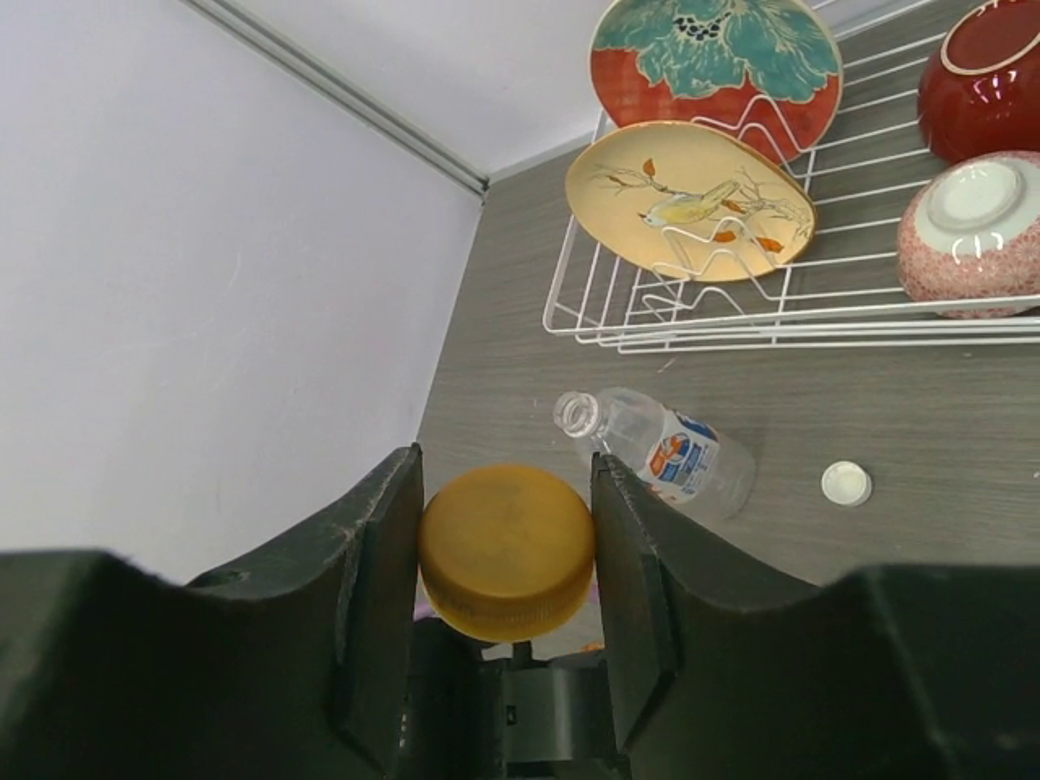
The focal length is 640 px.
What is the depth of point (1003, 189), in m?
0.38
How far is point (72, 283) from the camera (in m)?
0.72
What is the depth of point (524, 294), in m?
0.85
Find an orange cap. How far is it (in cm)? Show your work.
Pixel: (507, 551)
Opposite edges: (507, 465), (507, 642)
Size in the image = 642 − 465 = 177 px
True size ≈ 3.8 cm
Depth = focal length × true size ÷ size in the image = 640 × 3.8 ÷ 177 = 13.7 cm
